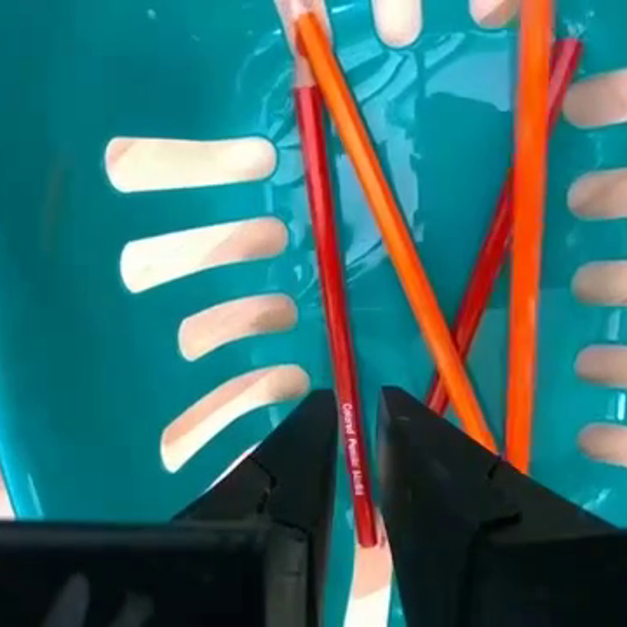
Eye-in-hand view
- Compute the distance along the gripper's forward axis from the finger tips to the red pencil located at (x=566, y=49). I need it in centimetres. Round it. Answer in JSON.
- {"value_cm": 7}
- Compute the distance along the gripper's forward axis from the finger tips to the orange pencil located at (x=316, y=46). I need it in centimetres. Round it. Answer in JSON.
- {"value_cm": 8}
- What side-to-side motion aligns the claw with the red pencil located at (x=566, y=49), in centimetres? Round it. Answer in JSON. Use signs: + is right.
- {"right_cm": 6}
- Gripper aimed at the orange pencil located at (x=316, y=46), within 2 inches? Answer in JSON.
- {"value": false}
